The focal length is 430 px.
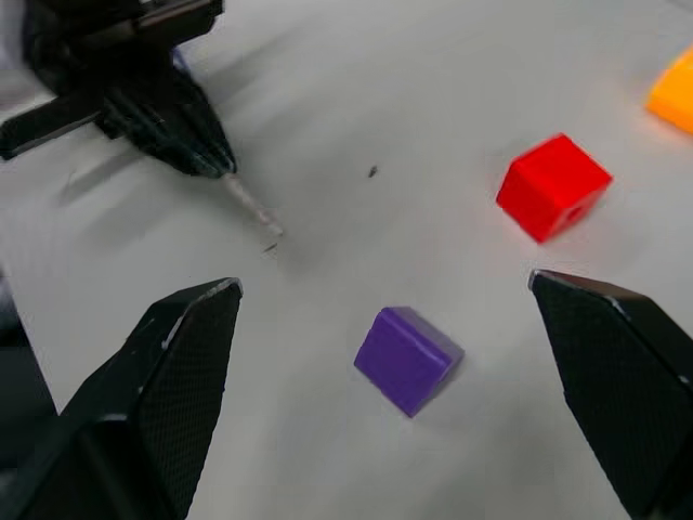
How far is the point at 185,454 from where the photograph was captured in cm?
6.9

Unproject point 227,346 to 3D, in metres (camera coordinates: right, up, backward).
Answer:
(-0.027, -0.020, -0.095)

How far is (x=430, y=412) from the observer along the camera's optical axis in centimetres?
15.1

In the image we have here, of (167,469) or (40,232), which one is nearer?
(167,469)

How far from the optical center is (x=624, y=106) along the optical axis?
0.727ft

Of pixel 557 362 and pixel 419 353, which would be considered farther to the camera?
pixel 419 353

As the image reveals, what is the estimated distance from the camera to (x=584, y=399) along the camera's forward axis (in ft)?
0.260

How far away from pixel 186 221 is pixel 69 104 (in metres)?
0.066

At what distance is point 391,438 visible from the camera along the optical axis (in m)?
0.148

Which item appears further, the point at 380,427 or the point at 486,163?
the point at 486,163

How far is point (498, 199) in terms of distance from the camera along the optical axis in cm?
19.4

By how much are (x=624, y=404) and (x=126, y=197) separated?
0.727 ft

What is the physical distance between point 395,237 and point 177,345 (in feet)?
0.441

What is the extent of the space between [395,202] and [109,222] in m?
0.140

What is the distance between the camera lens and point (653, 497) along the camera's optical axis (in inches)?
2.49

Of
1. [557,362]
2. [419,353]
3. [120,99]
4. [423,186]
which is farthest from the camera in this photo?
[423,186]

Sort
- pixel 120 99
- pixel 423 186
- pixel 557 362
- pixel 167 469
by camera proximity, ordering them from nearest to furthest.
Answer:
pixel 167 469 < pixel 557 362 < pixel 120 99 < pixel 423 186

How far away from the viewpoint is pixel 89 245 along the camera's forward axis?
20.2 centimetres

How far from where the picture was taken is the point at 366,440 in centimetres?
14.8

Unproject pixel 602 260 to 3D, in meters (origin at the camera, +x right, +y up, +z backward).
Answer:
(0.107, -0.002, -0.177)

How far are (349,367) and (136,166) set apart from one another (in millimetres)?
158

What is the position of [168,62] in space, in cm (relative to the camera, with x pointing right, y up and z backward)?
(-7.8, 8.4, -18.3)

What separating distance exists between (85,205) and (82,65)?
7.7 cm
